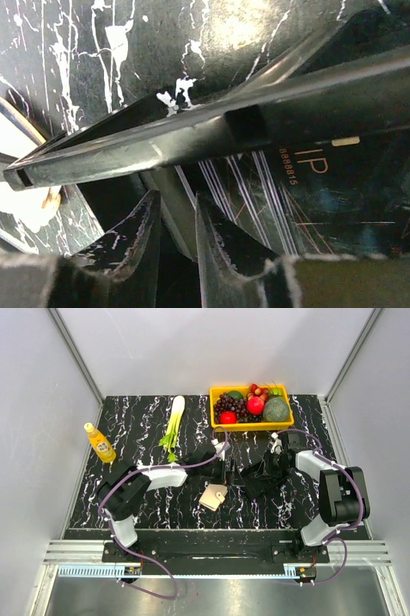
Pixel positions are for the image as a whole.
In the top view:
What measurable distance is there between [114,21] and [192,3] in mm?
45

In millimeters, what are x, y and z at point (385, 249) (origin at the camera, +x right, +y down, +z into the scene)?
(74, 39, 141)

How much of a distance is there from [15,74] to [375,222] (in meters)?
0.23

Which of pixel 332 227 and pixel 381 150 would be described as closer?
pixel 381 150

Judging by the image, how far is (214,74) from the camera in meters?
0.15

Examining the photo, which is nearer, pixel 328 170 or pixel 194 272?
pixel 328 170

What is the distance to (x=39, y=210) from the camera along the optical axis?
265mm

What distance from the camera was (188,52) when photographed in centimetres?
14.9

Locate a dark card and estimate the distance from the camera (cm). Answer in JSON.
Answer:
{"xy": [317, 194], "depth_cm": 14.6}

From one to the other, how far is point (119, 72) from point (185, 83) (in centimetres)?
4.1

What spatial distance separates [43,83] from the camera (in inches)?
8.36

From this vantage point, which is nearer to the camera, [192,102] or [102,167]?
[102,167]

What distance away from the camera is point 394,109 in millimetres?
53

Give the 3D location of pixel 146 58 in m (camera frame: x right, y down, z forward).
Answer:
(-0.029, -0.046, 0.162)

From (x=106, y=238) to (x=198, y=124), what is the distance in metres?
0.04

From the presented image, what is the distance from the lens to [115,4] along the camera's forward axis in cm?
15.6

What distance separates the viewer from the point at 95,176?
9.6 cm

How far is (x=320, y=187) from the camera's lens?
0.14 m
